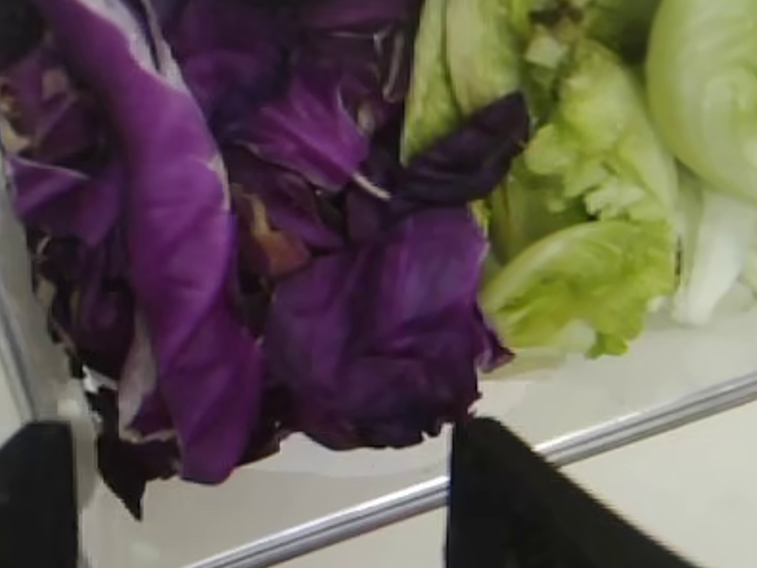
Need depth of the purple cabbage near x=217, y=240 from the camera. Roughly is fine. 18 cm
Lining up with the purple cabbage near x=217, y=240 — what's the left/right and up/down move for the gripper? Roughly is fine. left: 1 cm; up: 1 cm
